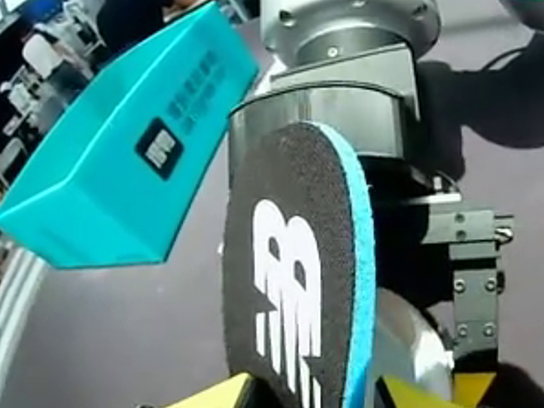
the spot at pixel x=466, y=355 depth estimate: 5.6 inches
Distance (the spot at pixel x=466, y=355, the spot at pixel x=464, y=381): 0.5 inches
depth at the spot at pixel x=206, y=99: 19.3 inches
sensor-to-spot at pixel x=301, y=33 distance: 6.9 inches
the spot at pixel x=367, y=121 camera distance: 4.8 inches
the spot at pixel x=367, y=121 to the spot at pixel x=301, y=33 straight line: 3.0 inches
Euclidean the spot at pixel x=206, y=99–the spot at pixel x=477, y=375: 17.6 inches
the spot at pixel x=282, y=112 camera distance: 5.3 inches
